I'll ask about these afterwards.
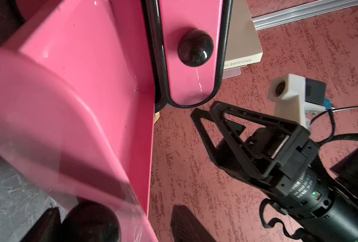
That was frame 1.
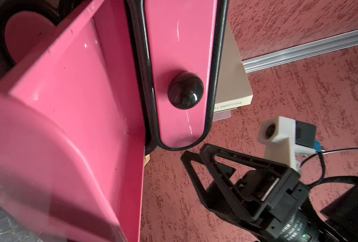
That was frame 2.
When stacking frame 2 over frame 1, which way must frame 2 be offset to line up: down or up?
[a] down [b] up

b

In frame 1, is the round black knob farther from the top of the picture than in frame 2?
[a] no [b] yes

a

